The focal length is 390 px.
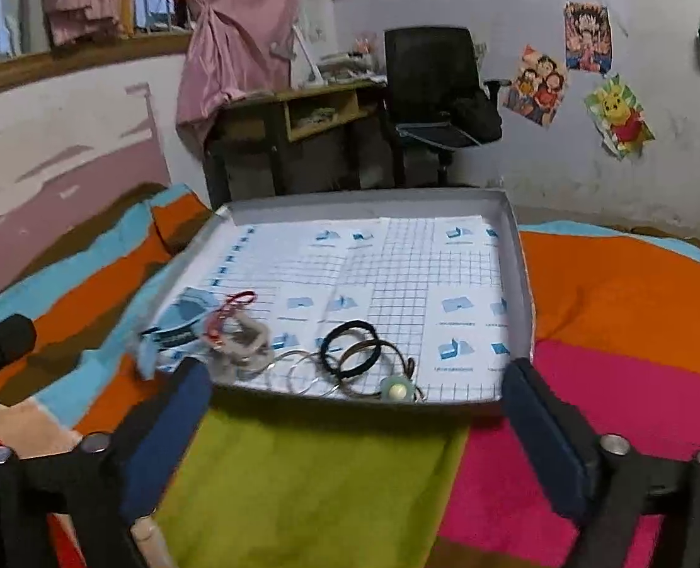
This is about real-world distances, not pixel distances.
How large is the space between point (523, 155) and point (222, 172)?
1.518 m

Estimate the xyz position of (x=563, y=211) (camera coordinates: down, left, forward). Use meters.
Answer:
(-0.383, -1.178, 1.877)

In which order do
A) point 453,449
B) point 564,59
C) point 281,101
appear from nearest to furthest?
point 453,449
point 281,101
point 564,59

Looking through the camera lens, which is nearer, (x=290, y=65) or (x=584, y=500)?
(x=584, y=500)

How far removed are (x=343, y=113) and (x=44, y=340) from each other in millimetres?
1297

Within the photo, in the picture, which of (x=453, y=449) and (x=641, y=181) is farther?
(x=641, y=181)

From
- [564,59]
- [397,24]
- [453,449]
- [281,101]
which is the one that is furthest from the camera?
[397,24]

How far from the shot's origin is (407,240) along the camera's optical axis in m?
0.398

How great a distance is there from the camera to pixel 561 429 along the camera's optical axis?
7.3cm

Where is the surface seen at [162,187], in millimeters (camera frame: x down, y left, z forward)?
(-288, 577, 1061)

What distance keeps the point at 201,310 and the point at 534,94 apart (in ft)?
6.461

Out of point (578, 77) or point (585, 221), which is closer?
point (578, 77)

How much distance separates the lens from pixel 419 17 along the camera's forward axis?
1.684m

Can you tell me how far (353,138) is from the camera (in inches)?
85.81

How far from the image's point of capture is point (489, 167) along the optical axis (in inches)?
77.06

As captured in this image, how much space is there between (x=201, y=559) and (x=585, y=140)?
2.159 metres

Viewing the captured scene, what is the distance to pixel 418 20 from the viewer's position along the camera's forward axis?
1.699m

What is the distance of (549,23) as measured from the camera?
4.643 ft

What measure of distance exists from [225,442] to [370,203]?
29.5 centimetres

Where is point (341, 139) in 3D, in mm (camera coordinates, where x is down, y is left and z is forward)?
(-840, 48, 2149)

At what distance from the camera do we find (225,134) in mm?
1173

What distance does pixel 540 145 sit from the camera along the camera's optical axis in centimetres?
176.8

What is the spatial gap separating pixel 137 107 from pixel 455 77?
140.3 cm
